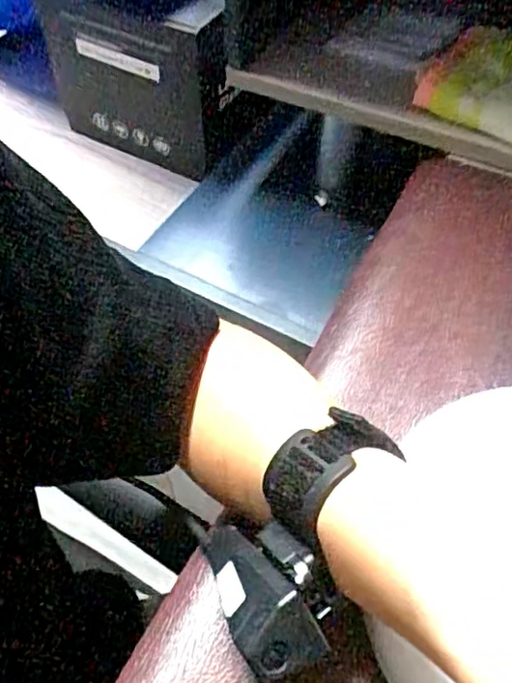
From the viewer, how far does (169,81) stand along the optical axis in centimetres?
64.0

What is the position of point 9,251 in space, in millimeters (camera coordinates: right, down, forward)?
(-121, -44, 309)

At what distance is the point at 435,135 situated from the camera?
54.6 cm

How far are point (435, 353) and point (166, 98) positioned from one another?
42.4 centimetres

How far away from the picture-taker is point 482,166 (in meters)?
0.530

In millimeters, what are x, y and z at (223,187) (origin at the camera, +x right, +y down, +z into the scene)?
(-35, -168, 693)

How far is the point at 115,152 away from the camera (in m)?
0.760

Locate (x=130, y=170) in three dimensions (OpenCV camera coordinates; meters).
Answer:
(-0.147, -0.200, 0.742)

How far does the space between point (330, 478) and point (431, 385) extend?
0.546ft

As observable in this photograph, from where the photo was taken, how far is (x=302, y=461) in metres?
0.258

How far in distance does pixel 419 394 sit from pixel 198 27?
1.340ft

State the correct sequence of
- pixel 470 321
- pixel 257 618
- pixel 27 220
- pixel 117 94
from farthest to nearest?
pixel 117 94 → pixel 470 321 → pixel 27 220 → pixel 257 618

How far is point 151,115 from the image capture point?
27.69 inches

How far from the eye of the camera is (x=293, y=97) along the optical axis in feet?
1.884

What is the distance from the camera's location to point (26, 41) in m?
0.735

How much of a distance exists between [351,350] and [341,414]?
0.154m

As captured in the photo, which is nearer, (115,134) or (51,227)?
(51,227)

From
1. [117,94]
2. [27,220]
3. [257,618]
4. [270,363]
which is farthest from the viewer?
[117,94]

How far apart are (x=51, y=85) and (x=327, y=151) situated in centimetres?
37.0

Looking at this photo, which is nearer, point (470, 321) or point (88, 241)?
point (88, 241)

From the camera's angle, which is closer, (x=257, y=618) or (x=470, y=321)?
(x=257, y=618)

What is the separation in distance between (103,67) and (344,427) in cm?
56.6

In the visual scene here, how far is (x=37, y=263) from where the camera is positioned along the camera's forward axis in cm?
31.2
